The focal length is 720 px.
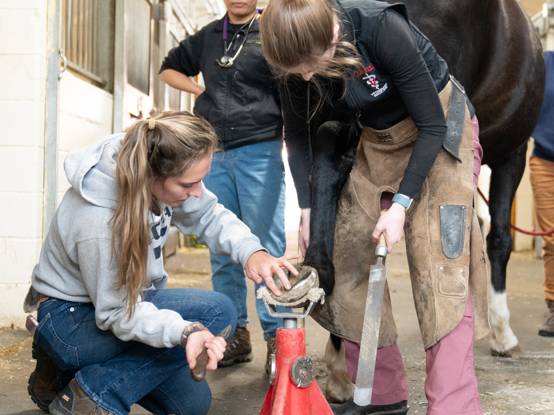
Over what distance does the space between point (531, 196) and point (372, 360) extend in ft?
21.4

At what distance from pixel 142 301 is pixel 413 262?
0.66 m

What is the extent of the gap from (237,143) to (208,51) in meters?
0.39

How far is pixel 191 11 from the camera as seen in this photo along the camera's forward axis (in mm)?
7438

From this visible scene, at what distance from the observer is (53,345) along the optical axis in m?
1.74

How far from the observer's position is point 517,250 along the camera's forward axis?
7.91 m

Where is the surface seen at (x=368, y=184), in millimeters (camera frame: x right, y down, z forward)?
(243, -61, 1907)

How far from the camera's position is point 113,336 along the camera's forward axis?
175 cm

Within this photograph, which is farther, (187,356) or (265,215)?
(265,215)

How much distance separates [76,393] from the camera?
1711mm

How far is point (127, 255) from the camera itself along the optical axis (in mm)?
1580

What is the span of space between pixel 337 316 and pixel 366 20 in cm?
80

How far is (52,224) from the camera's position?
68.4 inches

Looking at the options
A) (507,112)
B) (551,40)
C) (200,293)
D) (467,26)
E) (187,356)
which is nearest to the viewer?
(187,356)

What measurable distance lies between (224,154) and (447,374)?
1.27 m

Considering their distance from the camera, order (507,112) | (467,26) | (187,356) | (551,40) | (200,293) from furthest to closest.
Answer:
(551,40)
(507,112)
(467,26)
(200,293)
(187,356)

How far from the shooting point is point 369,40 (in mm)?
1622

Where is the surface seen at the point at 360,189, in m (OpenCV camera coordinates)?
(0.22, -0.05, 1.92)

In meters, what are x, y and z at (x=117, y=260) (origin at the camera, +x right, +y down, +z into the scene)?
(-0.35, 0.12, 1.60)

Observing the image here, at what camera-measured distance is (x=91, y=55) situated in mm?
4075

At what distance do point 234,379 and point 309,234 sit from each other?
699 mm

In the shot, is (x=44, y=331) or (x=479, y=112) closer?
(x=44, y=331)
